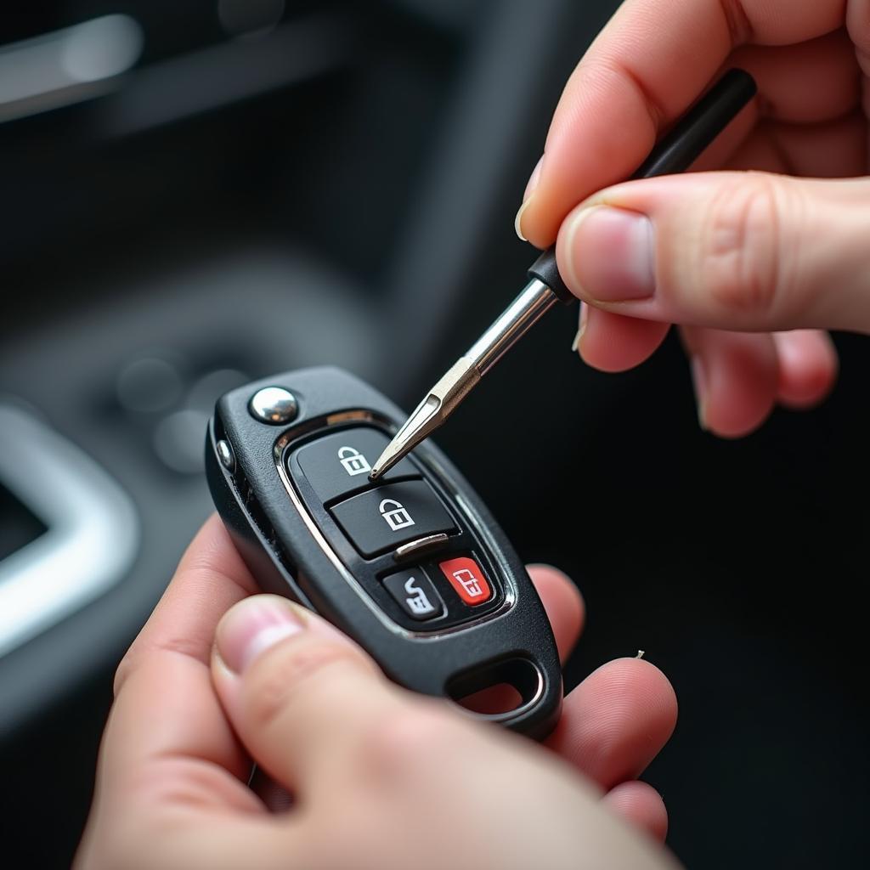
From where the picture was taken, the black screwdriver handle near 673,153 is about 0.288 m away.
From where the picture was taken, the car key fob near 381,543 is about 0.251 m away.
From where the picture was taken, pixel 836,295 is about 0.240 m away.
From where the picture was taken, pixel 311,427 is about 0.268 m away.
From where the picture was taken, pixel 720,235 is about 0.241 m away.
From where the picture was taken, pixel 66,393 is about 0.382 m away.
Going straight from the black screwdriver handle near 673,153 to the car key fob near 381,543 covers 0.094 m.
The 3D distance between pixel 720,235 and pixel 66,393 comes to 0.194 m.
